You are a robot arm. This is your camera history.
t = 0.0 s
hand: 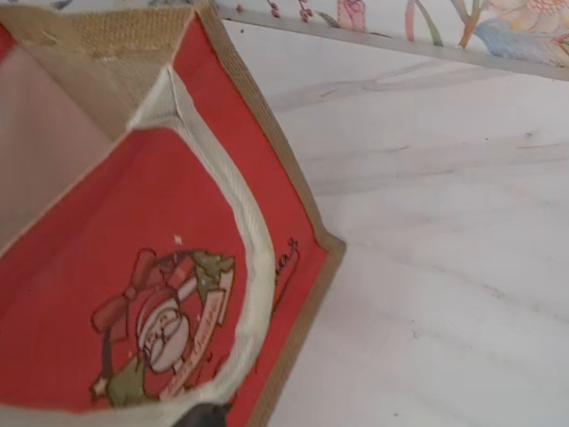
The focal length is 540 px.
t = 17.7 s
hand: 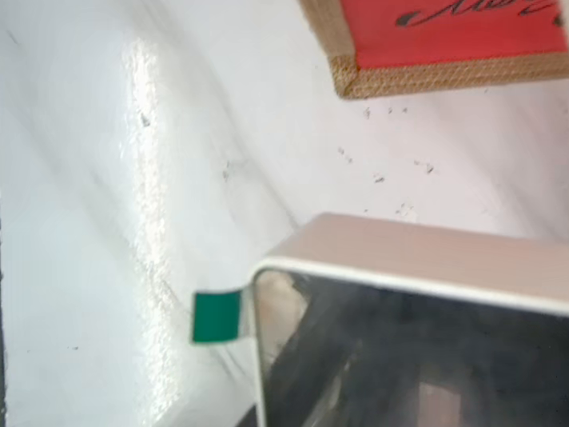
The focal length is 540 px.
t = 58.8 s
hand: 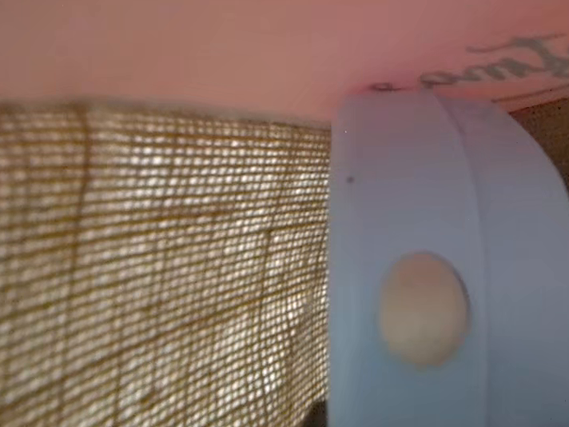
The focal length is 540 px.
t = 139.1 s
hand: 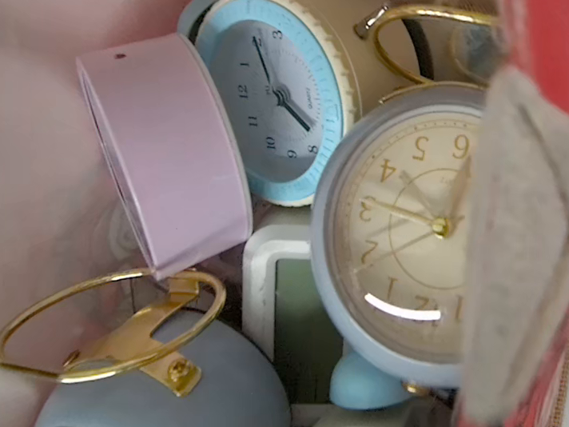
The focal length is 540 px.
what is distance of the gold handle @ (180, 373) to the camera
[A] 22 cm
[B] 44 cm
[A] 22 cm

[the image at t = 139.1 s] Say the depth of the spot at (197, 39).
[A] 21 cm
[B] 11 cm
[A] 21 cm

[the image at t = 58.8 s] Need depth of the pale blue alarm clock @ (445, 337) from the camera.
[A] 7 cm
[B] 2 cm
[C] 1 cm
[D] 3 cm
[A] 7 cm

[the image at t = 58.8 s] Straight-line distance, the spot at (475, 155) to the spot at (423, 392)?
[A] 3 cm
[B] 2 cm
[A] 3 cm

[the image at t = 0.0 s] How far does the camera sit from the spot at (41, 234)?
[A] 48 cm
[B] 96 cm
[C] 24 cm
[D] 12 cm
[C] 24 cm

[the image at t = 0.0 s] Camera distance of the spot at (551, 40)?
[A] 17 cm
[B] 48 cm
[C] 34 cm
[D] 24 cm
[B] 48 cm

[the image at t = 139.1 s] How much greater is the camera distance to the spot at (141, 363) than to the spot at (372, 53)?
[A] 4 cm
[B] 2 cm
[A] 4 cm

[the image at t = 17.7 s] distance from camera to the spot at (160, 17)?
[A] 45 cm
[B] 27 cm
[B] 27 cm

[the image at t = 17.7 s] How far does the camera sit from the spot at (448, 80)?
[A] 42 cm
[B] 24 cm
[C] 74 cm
[B] 24 cm

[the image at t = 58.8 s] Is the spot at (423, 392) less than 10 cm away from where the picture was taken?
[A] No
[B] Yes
[B] Yes

